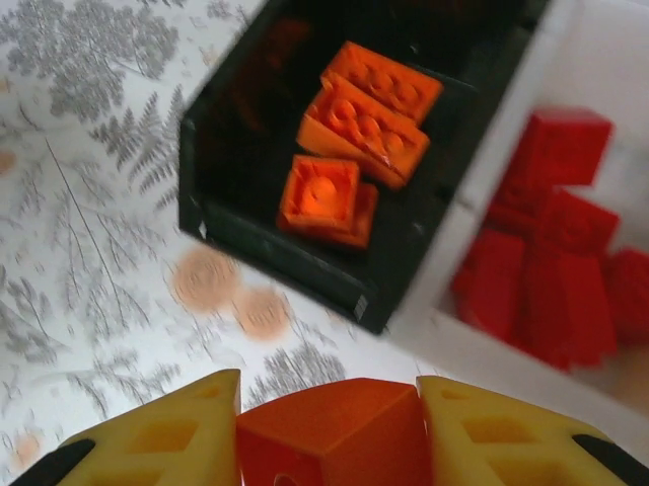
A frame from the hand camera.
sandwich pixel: Sandwich not found
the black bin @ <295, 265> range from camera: 7 inches
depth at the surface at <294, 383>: 8 inches
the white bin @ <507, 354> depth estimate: 6 inches
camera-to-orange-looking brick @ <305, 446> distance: 3 inches
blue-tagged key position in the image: Blue-tagged key not visible
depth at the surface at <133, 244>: 10 inches
